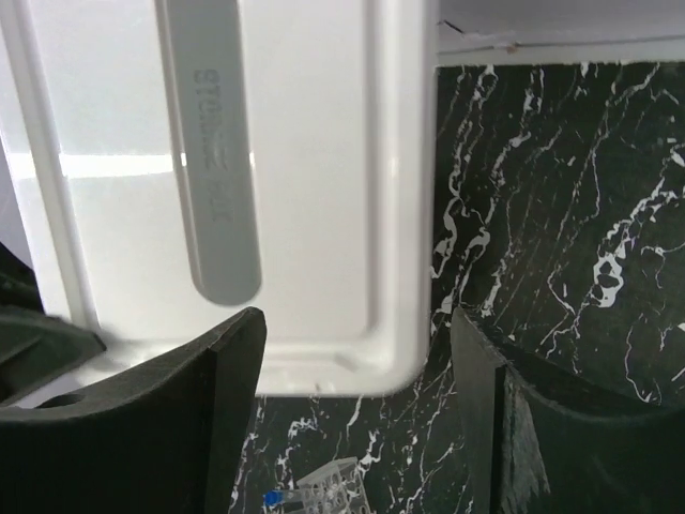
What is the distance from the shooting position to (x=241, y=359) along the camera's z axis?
125mm

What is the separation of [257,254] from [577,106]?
0.324 m

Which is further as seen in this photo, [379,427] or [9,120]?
[379,427]

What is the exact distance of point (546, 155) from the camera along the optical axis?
41.3 centimetres

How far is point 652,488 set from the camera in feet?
0.147

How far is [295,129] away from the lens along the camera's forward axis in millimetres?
219

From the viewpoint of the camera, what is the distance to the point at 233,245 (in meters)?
0.241

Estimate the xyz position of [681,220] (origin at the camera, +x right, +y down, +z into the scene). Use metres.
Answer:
(0.250, -0.027, 0.320)

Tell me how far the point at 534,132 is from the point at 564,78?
0.053m

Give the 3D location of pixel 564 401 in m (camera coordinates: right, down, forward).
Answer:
(0.034, 0.022, 0.068)

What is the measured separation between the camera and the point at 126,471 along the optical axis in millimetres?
69

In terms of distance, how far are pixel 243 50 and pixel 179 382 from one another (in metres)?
0.170

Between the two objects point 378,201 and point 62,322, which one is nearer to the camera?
point 378,201

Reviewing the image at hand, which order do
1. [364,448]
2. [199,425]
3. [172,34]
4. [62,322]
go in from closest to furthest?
[199,425]
[172,34]
[62,322]
[364,448]

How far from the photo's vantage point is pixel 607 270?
35.5 cm

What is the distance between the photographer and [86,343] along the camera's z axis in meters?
0.261

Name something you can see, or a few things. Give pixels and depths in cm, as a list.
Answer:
- lid (246,161): 22.7 cm

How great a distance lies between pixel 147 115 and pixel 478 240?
1.067 ft
